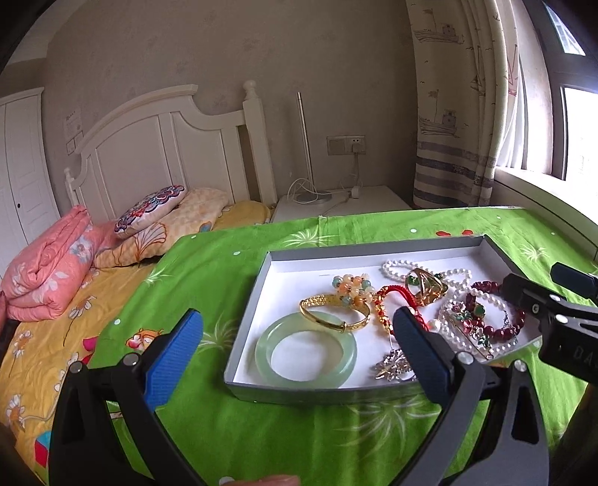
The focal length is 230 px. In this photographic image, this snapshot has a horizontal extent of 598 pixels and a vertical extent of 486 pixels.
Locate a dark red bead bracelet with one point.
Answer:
(501, 321)

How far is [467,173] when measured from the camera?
0.595 metres

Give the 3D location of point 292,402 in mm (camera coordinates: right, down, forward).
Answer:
(-4, 107, 133)

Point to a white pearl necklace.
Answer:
[407, 267]

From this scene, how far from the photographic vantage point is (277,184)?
1.031 metres

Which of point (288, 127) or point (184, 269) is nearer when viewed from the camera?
point (184, 269)

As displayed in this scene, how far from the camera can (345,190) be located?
3.205ft

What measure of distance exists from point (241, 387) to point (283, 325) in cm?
6.8

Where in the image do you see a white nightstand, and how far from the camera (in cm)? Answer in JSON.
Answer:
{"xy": [340, 202], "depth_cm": 87.6}

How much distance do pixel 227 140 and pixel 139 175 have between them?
555 mm

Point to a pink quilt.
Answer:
(49, 261)

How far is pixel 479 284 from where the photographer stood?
186 millimetres

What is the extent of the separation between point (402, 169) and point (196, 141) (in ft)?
3.190

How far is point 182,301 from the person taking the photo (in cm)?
25.3

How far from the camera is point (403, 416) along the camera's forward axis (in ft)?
0.371

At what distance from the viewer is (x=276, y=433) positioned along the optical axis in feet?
0.385

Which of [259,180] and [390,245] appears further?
[259,180]

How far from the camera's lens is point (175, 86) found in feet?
2.477

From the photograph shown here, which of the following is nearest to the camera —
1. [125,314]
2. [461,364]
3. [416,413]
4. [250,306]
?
[461,364]

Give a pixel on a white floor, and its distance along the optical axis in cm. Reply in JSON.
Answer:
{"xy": [283, 294], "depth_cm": 24.3}

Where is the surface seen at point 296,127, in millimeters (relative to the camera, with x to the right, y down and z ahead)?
(-9, -520, 912)

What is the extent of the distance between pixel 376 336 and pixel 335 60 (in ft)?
3.464

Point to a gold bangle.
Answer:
(332, 312)
